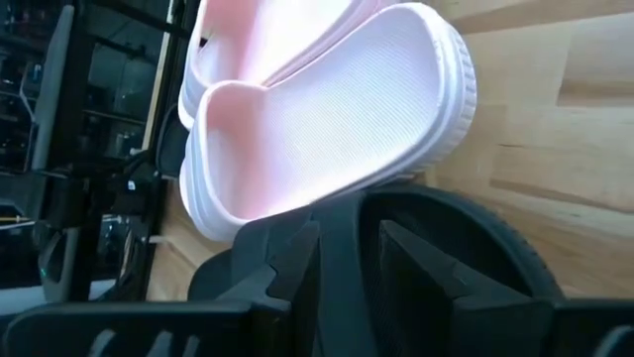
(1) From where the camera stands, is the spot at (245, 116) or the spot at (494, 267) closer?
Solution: The spot at (494, 267), it seems.
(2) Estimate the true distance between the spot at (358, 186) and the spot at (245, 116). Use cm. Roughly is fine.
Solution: I'd say 10 cm.
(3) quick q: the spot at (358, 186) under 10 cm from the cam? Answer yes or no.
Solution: No.
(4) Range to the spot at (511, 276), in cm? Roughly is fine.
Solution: Around 10 cm.
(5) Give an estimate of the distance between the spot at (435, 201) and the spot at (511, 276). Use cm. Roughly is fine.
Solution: 4 cm or so.
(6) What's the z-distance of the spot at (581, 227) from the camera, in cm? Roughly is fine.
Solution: 15 cm or so.
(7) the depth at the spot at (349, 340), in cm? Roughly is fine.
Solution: Somewhere near 12 cm.
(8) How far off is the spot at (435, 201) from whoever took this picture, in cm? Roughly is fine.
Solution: About 13 cm.
